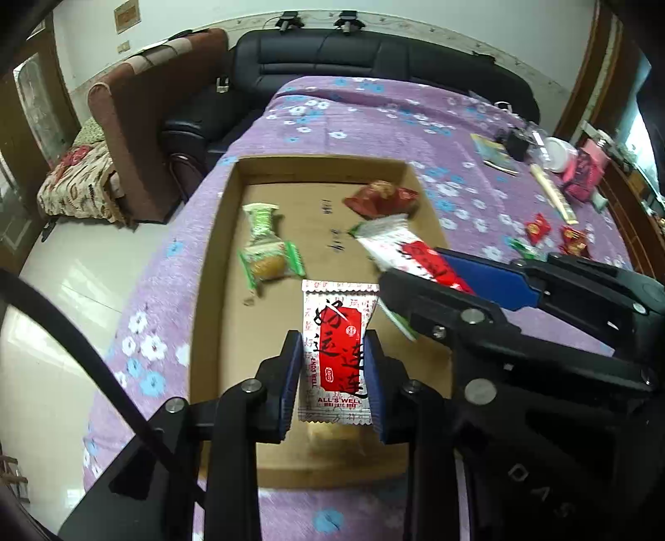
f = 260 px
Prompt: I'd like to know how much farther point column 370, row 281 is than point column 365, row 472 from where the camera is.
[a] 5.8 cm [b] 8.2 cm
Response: [b]

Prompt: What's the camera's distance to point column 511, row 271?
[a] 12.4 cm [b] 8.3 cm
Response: [b]

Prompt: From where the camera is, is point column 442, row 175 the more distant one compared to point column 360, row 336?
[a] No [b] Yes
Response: [b]

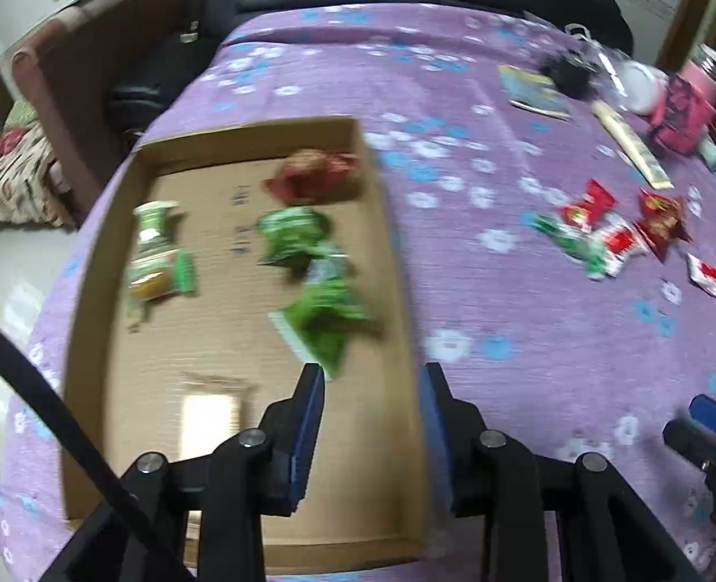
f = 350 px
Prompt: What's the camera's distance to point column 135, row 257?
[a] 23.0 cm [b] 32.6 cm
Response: [a]

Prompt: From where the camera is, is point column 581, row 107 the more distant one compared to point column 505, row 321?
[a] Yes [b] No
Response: [a]

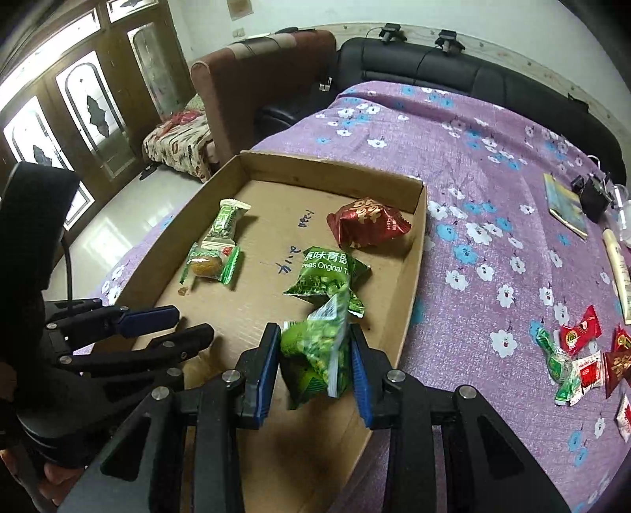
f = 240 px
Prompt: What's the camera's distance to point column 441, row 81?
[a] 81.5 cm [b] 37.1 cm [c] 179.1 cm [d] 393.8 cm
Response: [a]

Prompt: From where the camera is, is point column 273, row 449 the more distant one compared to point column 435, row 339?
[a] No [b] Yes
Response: [a]

